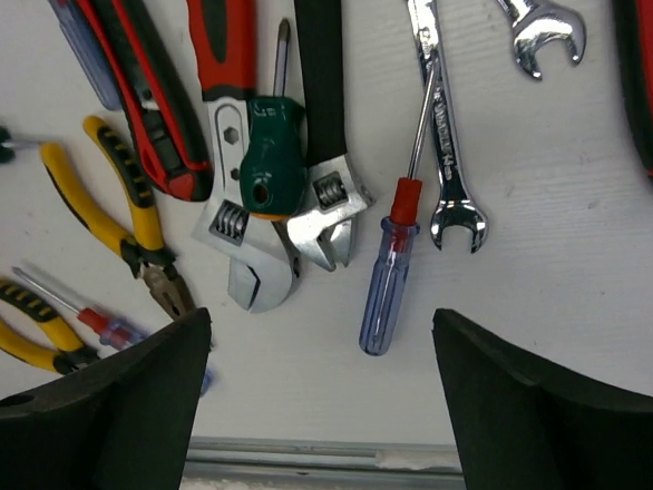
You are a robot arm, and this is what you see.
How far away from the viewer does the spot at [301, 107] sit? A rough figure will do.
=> 22 centimetres
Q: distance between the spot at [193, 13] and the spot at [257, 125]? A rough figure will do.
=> 6 centimetres
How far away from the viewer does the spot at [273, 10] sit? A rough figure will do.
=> 22 centimetres
